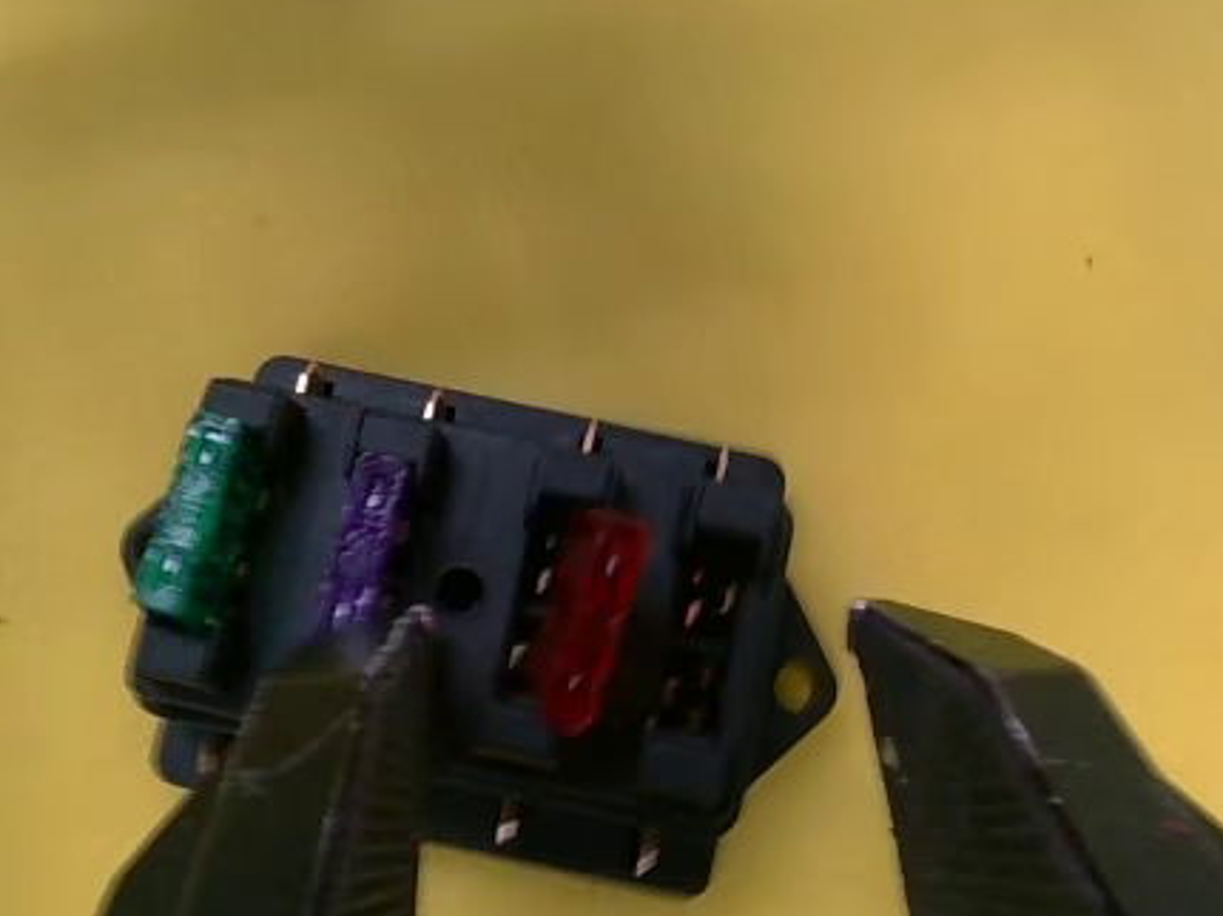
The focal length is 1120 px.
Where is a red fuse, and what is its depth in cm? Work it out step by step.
Location: (587, 618)
Edges: (552, 726), (617, 511)
Apparent span = sqrt((617 - 552)^2 + (726 - 511)^2) = 225 px
Real span: about 2.2 cm
Distance = focal length * real span / apparent span = 1120 * 2.2 / 225 = 11.0 cm
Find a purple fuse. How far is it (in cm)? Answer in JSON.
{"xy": [374, 541], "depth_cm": 11.0}
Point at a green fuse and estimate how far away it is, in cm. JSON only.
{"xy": [209, 513], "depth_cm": 11.0}
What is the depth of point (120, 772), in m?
0.13
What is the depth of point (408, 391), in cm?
12.9
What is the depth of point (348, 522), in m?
0.11
